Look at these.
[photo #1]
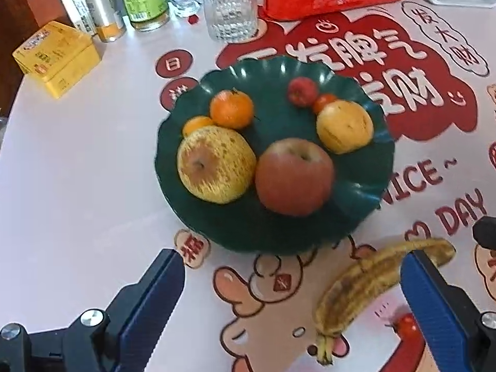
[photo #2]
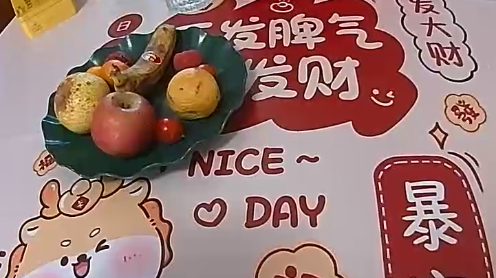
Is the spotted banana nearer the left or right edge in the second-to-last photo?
right

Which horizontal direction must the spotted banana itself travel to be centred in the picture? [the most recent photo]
right

